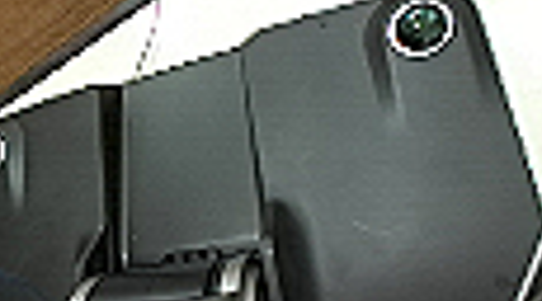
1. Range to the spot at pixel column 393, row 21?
41.8 centimeters
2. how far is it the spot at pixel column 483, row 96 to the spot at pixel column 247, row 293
26.5 centimeters
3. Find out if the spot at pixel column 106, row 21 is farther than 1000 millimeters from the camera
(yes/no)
no
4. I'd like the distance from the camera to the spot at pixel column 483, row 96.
39.6 centimeters
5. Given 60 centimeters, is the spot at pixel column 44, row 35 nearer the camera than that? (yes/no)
no
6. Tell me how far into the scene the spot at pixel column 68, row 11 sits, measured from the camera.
84.2 centimeters
